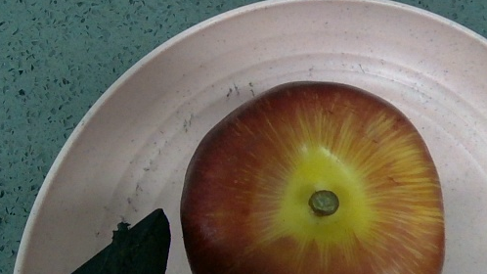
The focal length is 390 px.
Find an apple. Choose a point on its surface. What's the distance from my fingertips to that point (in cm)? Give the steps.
Where the fingertips would meet: pixel (331, 223), depth ≈ 10.2 cm
Apple: pixel (313, 217), depth ≈ 9.0 cm
Forward = object depth − fingertip depth = 9.0 − 10.2 = -1.2 cm
Right of the fingertips ≈ -0.5 cm
Down from the fingertips ≈ -0.3 cm
Straight-line distance = √(forward² + right² + down²) = √((-1.2)² + (-0.5)² + (-0.3)²) = 1.3 cm
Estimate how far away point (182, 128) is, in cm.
15.8
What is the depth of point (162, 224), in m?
0.09
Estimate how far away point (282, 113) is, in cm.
9.9
